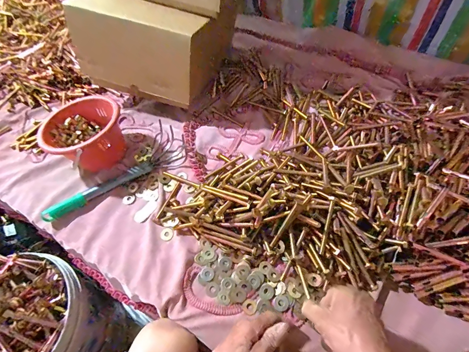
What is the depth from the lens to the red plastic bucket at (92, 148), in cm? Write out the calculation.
Opposite edges: (37, 141), (125, 141)
True span across the line of sight ≈ 21.1 cm
Apparent span = 125 − 37 = 88 px
Focal length ≈ 270 px
Depth = focal length × true span ÷ apparent span = 270 × 21.1 ÷ 88 = 64.7 cm
